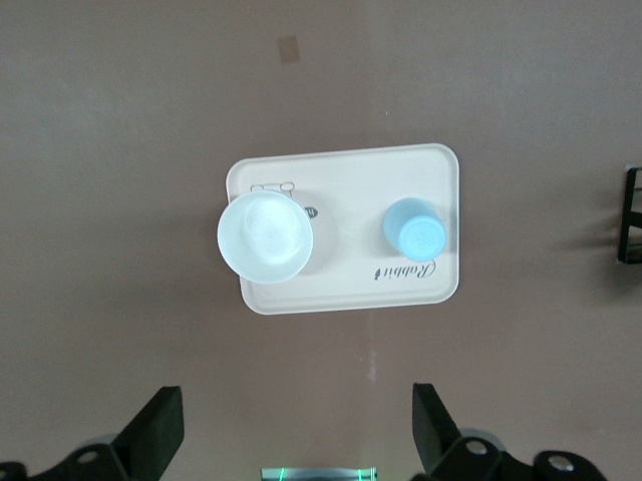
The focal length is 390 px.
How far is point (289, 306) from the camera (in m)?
0.564
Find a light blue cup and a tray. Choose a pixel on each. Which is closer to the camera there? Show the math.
Light blue cup: at (413, 227), depth ≈ 44.2 cm
Tray: at (348, 187), depth ≈ 51.9 cm
Depths: 44.2 < 51.9
Closer to the camera: light blue cup
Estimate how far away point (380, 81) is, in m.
0.485
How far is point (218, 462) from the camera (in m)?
0.639
